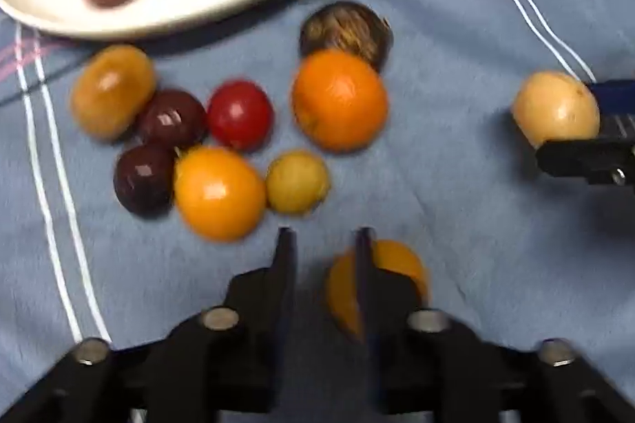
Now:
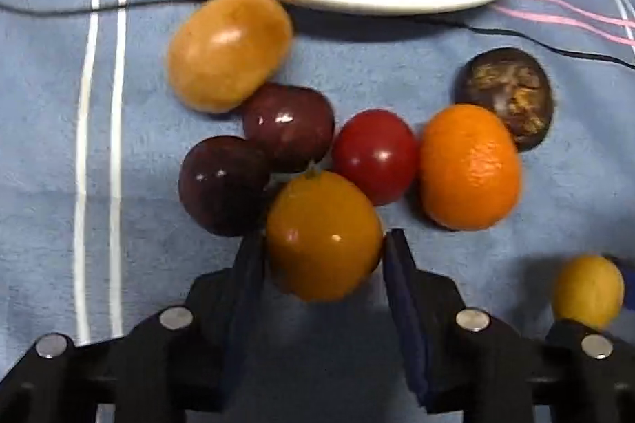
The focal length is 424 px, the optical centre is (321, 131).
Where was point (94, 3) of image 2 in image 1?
[23, 87]
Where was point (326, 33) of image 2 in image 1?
[190, 46]
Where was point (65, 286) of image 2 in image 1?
[52, 288]
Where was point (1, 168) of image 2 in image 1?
out of view
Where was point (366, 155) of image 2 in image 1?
[224, 115]
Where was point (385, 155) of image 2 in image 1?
[237, 110]
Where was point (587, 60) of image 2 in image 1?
out of view
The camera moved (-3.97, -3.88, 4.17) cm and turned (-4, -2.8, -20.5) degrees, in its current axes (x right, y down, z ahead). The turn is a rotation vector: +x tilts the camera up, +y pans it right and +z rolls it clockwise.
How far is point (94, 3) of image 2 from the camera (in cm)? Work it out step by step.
In image 1: (23, 87)
Lens distortion: too large to triangulate
Depth ~ 15.6 cm
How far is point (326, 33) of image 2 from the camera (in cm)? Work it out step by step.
In image 1: (190, 46)
Lens distortion: too large to triangulate
Depth ~ 17.3 cm
